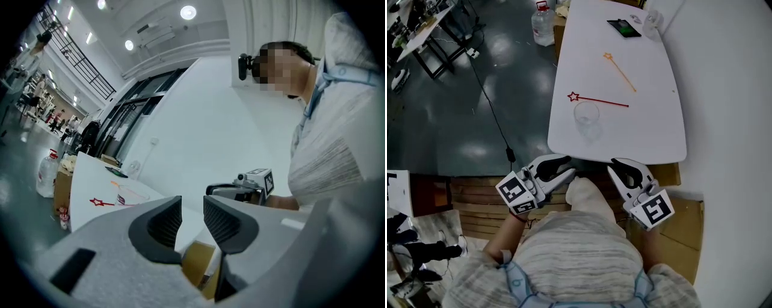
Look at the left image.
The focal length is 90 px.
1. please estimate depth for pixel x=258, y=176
~20.3cm
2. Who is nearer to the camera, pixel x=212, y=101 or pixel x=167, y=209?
Pixel x=167, y=209
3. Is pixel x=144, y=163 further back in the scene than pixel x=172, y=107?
Nope
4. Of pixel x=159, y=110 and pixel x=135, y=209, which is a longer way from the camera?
Pixel x=159, y=110
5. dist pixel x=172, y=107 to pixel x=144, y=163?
~90.2cm
